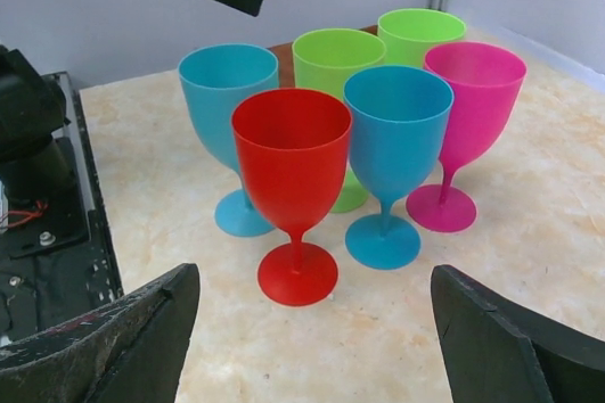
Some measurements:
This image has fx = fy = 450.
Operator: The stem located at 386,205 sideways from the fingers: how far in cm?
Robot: 5.6 centimeters right
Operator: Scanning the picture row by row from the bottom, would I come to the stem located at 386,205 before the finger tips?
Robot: no
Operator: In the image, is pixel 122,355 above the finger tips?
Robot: no
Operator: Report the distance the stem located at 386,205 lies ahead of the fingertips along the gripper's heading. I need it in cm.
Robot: around 17.5 centimeters
